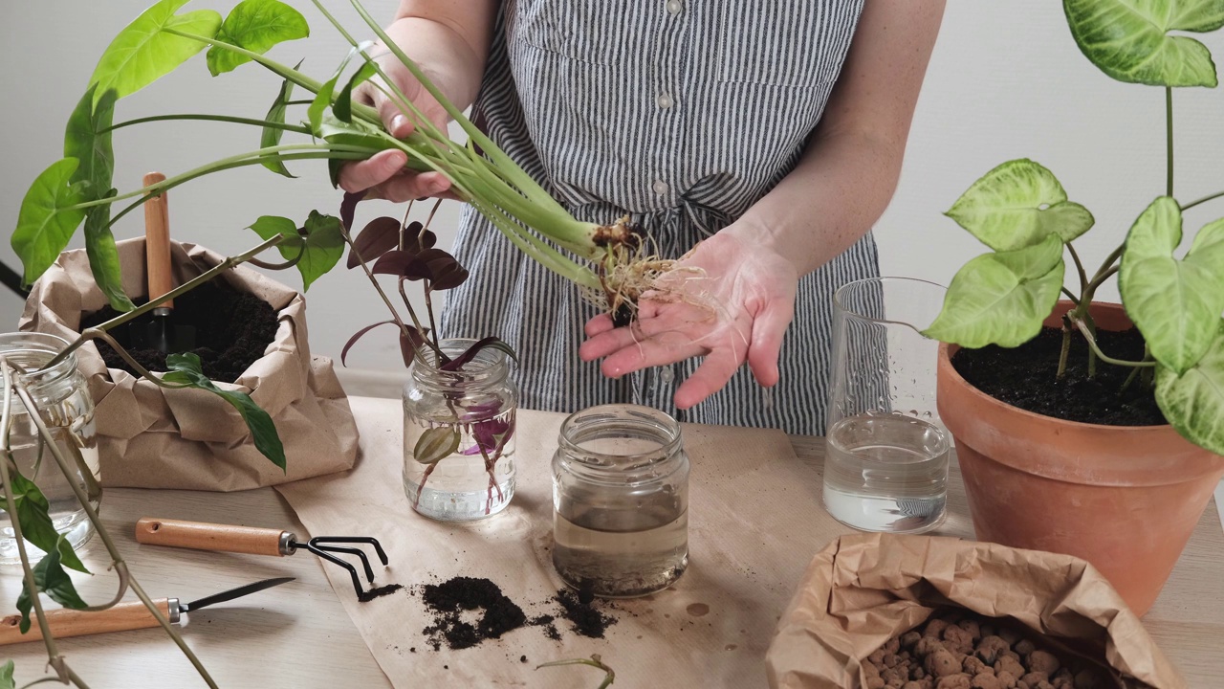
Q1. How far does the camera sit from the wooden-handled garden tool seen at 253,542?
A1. 99.7 cm.

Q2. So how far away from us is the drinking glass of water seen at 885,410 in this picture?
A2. About 106.4 cm from the camera.

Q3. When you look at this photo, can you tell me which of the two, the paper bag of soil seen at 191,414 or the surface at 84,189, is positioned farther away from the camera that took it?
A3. Probably the paper bag of soil seen at 191,414.

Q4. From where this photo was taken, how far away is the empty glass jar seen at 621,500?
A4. 98.4 cm from the camera.

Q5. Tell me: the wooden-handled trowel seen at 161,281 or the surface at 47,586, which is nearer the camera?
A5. the surface at 47,586

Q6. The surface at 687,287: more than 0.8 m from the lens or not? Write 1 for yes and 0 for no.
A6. 1

